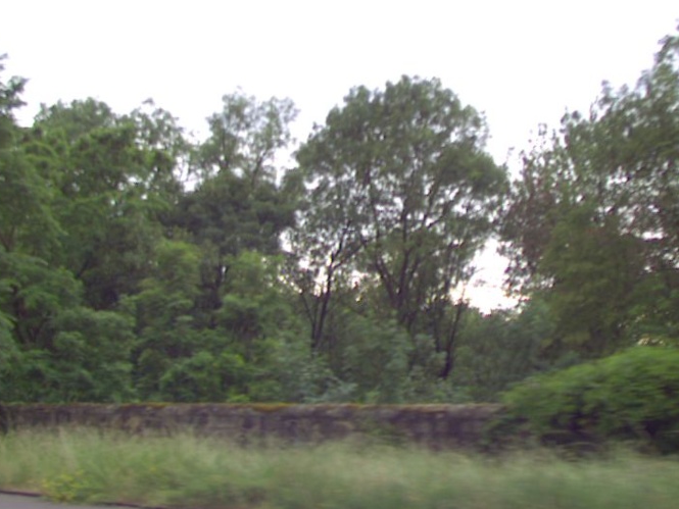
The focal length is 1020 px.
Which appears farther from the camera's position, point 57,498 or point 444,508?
point 57,498

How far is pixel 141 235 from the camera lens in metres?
35.8

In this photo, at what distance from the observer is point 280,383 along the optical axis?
18428 millimetres

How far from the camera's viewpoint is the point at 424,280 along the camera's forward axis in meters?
51.3

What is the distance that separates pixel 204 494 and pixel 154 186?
34.6 metres

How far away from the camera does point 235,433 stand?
1746cm

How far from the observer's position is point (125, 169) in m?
38.9

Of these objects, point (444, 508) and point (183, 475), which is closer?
point (444, 508)

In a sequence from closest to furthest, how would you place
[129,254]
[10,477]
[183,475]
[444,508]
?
[444,508] < [183,475] < [10,477] < [129,254]

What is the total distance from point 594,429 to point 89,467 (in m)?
6.54

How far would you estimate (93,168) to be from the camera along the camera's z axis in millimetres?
38257

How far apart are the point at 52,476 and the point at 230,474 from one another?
7.56ft

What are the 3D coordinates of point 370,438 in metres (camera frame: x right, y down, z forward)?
(0.47, 2.75, 15.55)

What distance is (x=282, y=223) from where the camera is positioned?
4259 cm

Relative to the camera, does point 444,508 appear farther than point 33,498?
No

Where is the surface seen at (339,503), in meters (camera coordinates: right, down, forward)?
(0.00, 2.32, 9.60)

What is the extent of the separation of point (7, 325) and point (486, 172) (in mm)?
25492

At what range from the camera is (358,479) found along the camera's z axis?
10.1 m

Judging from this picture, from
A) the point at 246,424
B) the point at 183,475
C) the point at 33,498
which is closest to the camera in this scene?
the point at 183,475

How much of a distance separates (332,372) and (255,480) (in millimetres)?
5545

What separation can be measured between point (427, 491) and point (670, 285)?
2940cm

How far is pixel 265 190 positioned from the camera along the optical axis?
45282 mm

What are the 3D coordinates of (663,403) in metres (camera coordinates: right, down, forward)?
(3.91, 1.76, 12.40)
